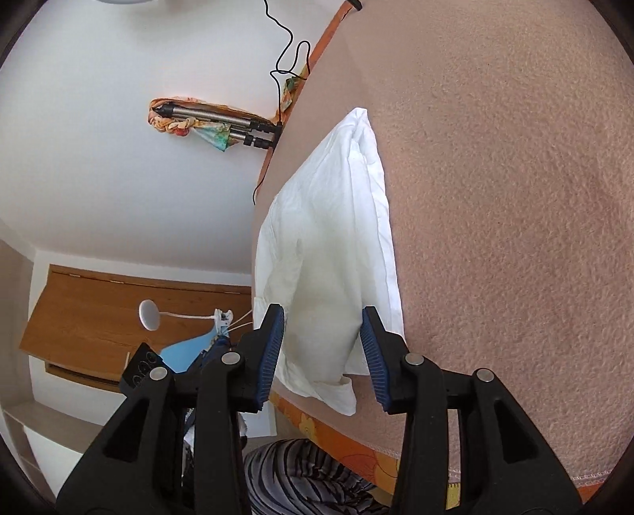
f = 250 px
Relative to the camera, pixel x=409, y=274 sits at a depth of 0.152 metres.
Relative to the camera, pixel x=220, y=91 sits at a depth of 0.454 metres.
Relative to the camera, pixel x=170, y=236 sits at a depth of 1.149 metres.
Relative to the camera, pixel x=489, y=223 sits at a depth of 0.101 metres.
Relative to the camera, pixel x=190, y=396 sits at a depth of 0.063 metres.
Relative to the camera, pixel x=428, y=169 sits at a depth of 0.139 metres.
